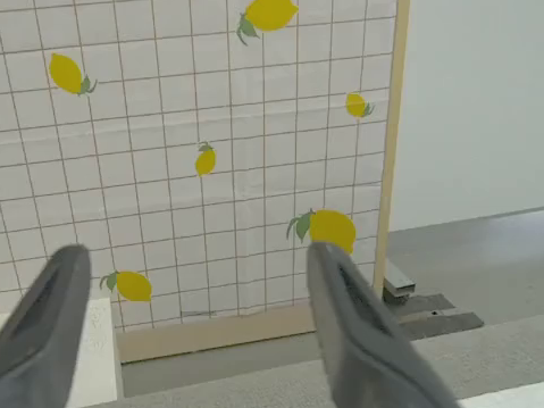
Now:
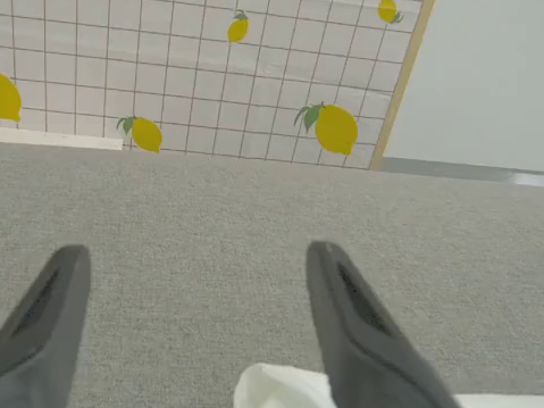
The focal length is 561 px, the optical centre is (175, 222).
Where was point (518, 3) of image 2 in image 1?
[480, 56]
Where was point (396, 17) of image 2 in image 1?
[367, 109]
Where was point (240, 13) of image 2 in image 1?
[203, 144]
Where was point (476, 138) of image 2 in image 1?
[472, 192]
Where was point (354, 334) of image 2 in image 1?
on the gripper
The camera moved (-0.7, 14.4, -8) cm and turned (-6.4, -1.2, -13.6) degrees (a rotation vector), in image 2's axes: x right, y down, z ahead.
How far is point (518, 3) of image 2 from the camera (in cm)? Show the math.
Same point in image 1: (480, 56)
Lens distortion: too large to triangulate
Depth ~ 103.5 cm
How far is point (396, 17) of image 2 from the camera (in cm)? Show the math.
Same point in image 1: (367, 109)
Lens distortion: small
With the camera's turn undone = (367, 109) rotated by (6.4, 1.2, 13.6) degrees = (415, 94)
Disparity in y = 94 - 17 = 77 px
Pixels from centre = 94 - 222 = -128 px
Depth = (focal length * move down - pixels from centre * move ahead) / disparity = (561 * 14.4 - (-128) * (-8)) / 77 = (8078.4 - 1024) / 77 = 7054.4 / 77 = 91.6 cm
